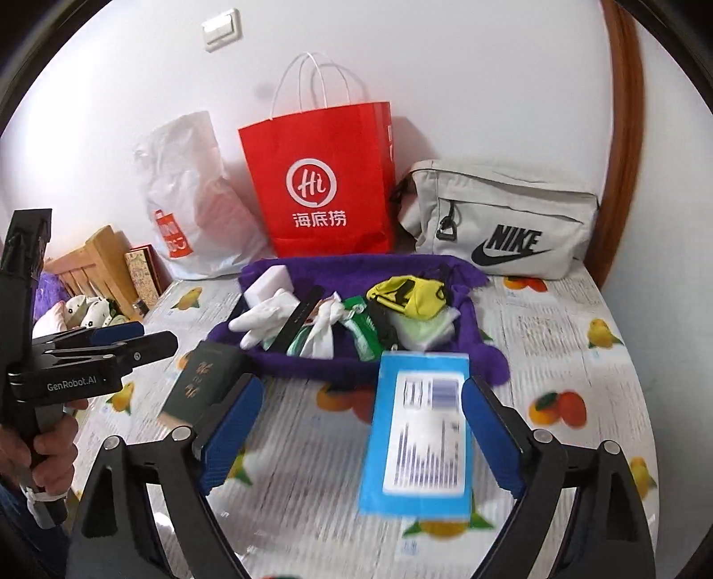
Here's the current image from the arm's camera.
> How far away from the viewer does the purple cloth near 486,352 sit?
~0.290 m
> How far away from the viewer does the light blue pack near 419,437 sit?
~0.203 m
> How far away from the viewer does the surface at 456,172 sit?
~0.357 m
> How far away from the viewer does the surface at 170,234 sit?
~0.405 m
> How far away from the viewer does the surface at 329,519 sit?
~0.200 m
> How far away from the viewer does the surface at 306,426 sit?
~0.280 m
